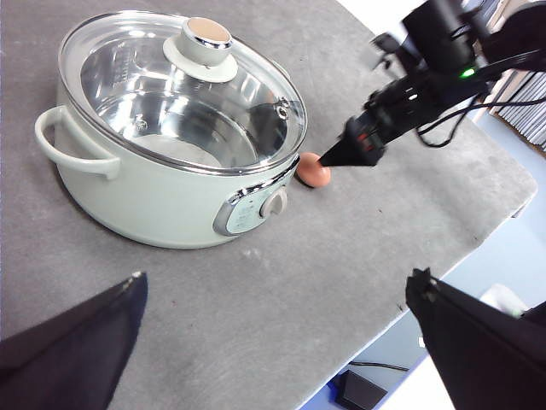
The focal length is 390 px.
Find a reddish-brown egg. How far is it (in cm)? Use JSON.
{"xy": [316, 175], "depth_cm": 54.6}
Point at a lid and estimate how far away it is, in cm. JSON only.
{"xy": [188, 70], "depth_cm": 34.3}
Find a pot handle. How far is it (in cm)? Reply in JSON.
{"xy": [107, 166], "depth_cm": 31.5}
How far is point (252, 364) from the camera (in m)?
0.371
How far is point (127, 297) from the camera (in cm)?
11.3
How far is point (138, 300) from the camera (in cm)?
12.2
